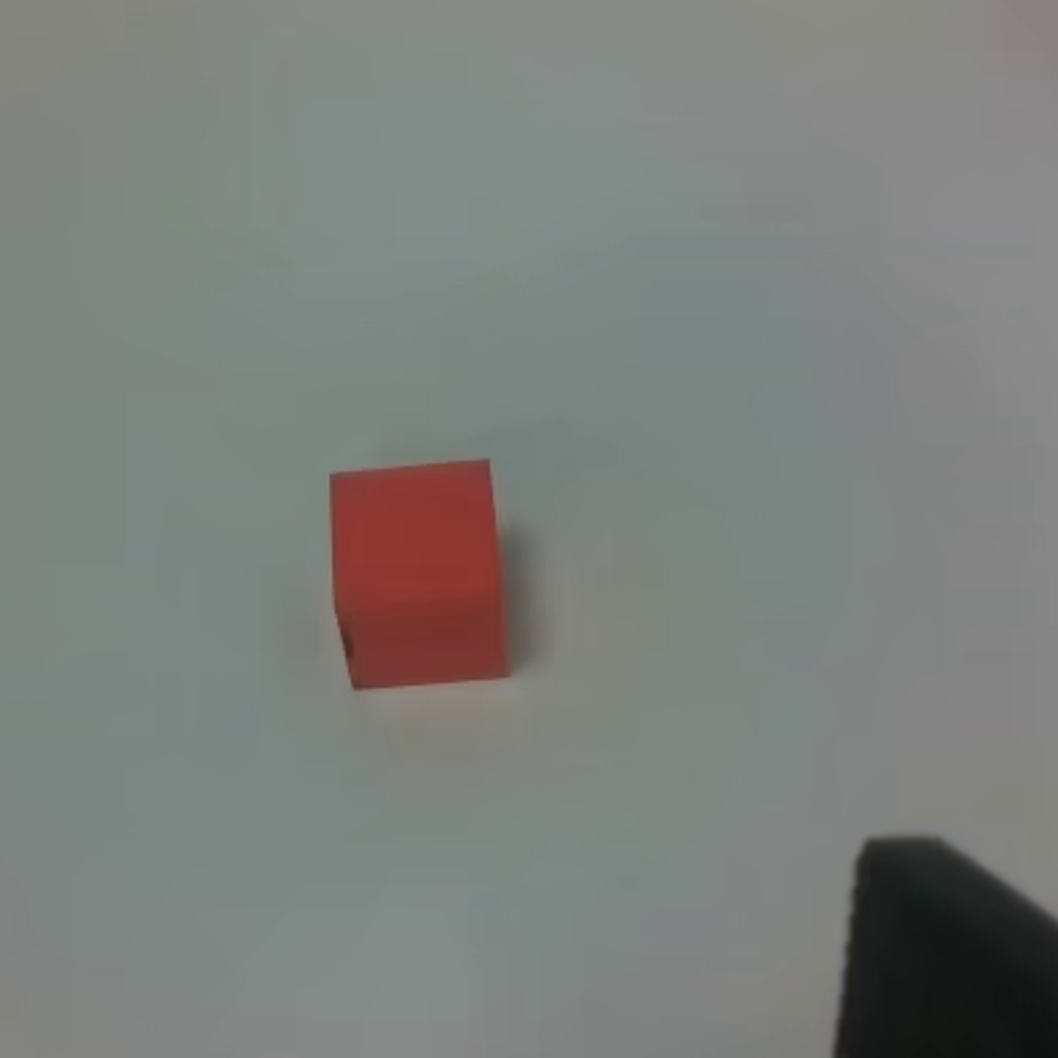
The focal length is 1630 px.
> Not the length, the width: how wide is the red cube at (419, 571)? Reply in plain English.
The physical width of the red cube at (419, 571) comes out to 39 millimeters.
